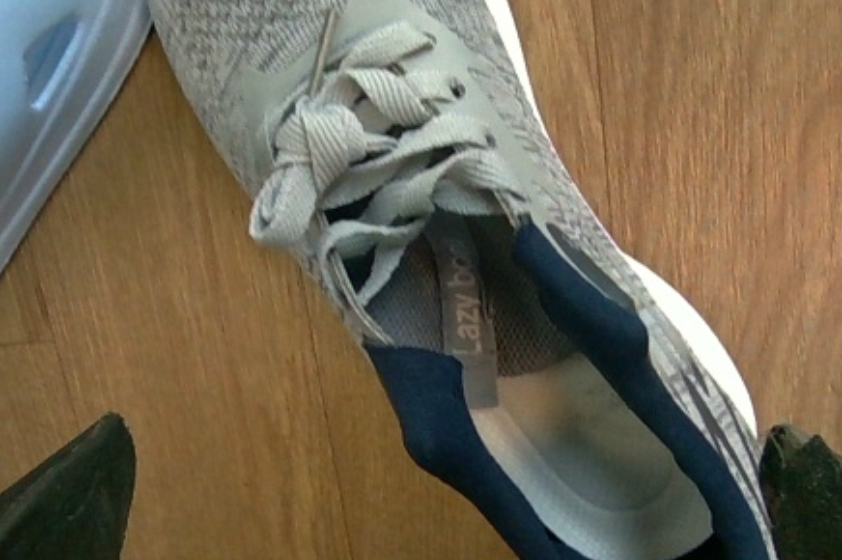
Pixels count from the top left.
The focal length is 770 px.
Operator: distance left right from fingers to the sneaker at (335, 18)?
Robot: 1.6 centimetres left, more or less.
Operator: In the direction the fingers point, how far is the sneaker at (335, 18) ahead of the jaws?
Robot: Still 10.4 centimetres.
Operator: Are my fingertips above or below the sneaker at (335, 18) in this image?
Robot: In the image, the fingertips are below the sneaker at (335, 18).
